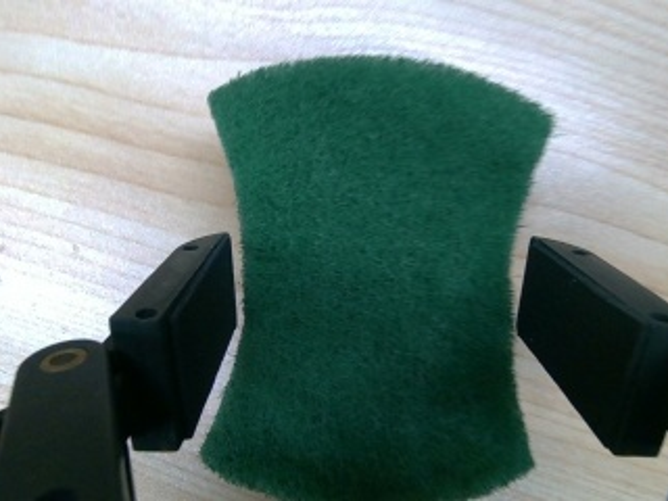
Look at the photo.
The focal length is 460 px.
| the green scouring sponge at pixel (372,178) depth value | 0.09 metres |
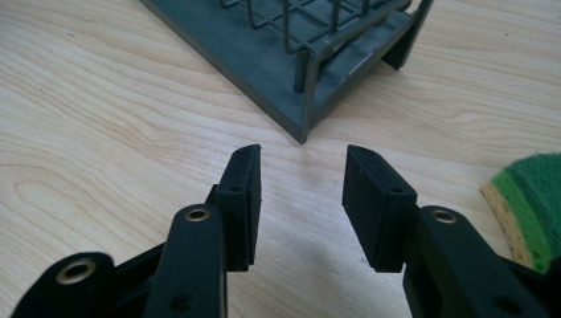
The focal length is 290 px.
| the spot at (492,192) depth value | 0.14 metres |
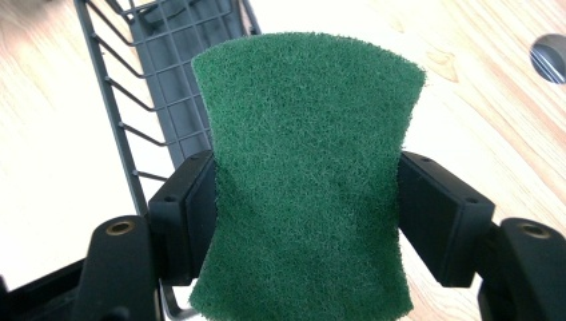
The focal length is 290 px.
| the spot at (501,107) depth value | 0.26 metres |
